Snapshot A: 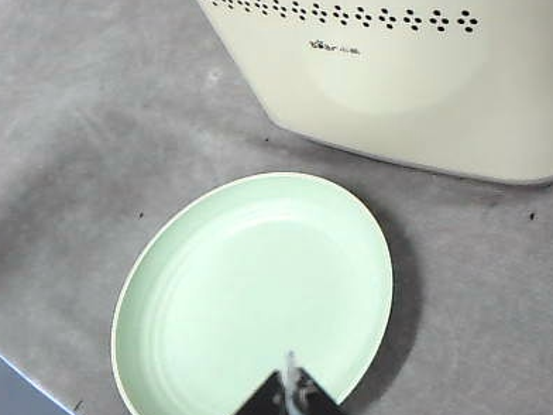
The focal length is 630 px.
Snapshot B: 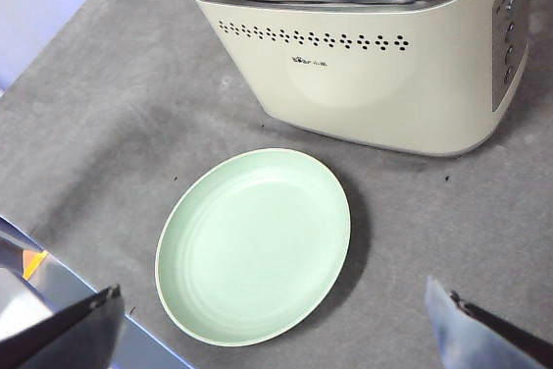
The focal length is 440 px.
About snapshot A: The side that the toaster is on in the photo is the right.
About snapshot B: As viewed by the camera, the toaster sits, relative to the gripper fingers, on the right.
